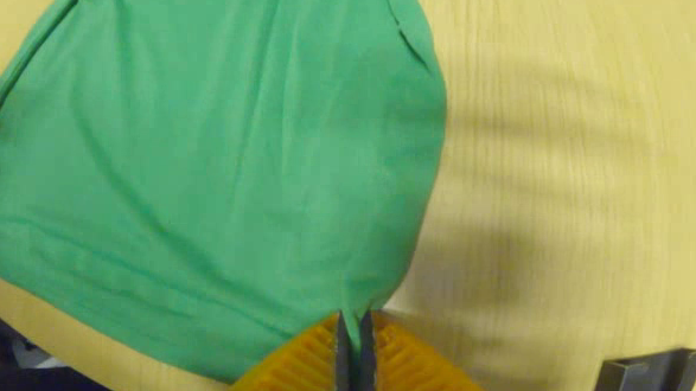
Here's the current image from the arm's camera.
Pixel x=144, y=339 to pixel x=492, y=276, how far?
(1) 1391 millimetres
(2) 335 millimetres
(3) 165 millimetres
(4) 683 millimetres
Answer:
3
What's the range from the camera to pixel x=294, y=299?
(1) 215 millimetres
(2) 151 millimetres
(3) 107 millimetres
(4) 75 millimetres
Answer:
2
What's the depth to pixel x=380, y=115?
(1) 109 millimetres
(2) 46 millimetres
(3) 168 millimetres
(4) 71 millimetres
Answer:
3
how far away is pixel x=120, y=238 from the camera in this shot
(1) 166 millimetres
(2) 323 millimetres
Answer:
1
